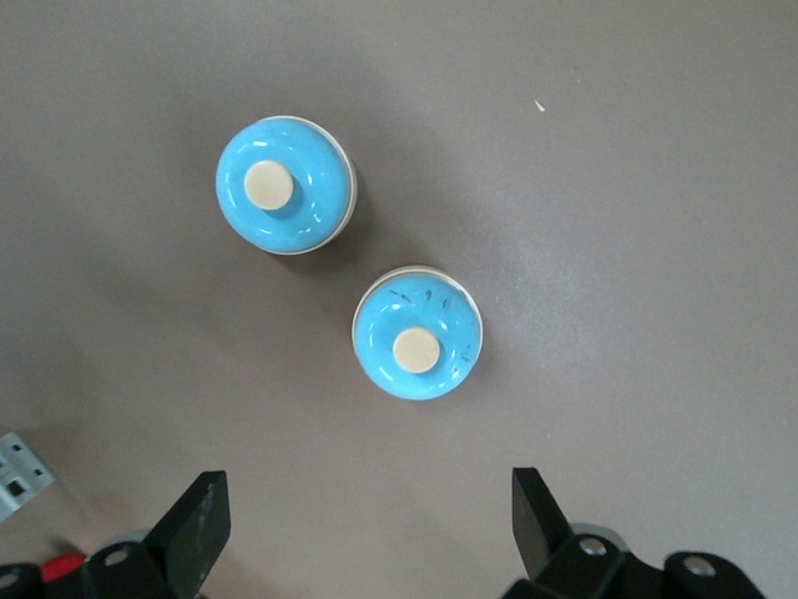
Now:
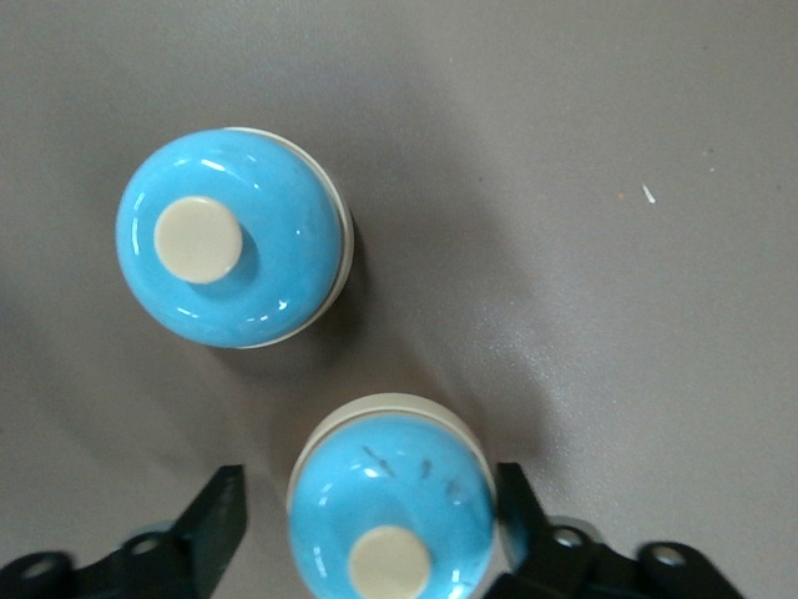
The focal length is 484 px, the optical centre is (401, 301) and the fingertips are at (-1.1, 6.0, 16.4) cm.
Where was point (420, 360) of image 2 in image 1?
[412, 243]
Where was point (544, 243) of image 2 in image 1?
[477, 152]
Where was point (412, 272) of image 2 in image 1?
[396, 188]
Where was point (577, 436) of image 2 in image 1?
[522, 272]
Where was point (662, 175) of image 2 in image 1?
[546, 91]
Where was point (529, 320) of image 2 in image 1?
[477, 204]
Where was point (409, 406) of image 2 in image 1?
[412, 269]
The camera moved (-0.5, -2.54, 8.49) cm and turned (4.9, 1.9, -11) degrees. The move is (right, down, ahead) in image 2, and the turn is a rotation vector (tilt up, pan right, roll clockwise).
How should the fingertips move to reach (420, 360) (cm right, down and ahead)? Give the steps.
Match in image 1: (412, 243)
Lens distortion: small
Corrected for the turn = (412, 243) rotated by (-4.9, -1.9, 11) degrees = (403, 286)
Disparity in y = 286 - 360 = -74 px
Pixels from centre = 286 - 301 = -15 px
Depth = (focal length · move down - pixels from centre · move ahead) / disparity = (484 · (-2.54) - (-15) · 8.49) / (-74) = (-1229.36 - (-127.35)) / (-74) = -1102.01 / (-74) = 14.9 cm
Right of the camera = (x - centre x) · depth / focal length = (420 - 401) · 14.9 / 484 = 0.6 cm
Down from the camera = (y - centre y) · depth / focal length = (360 - 301) · 14.9 / 484 = 1.8 cm
From the fingertips = (right, down, depth) - fingertips = (0.6, 1.8, 14.9) - (-1.1, 6.0, 16.4) = (1.7, -4.2, -1.5) cm
Is that point where the fingertips would close? no
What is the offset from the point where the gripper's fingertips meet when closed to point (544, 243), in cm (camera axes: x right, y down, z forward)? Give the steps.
Match in image 1: (477, 152)
Lens distortion: small
Corrected for the turn = (477, 152) rotated by (-4.9, -1.9, 11) degrees = (482, 212)
Disparity in x = 482 - 544 = -62 px
Pixels from centre = 482 - 401 = 81 px
Depth = (focal length · move right - pixels from centre · move ahead) / disparity = (484 · (-0.5) - 81 · 8.49) / (-62) = (-242 - 687.69) / (-62) = -929.69 / (-62) = 15.0 cm
Right of the camera = (x - centre x) · depth / focal length = (544 - 401) · 15.0 / 484 = 4.4 cm
Down from the camera = (y - centre y) · depth / focal length = (243 - 301) · 15.0 / 484 = -1.8 cm
From the fingertips = (right, down, depth) - fingertips = (4.4, -1.8, 15.0) - (-1.1, 6.0, 16.4) = (5.5, -7.8, -1.4) cm
Is that point where the fingertips would close? no
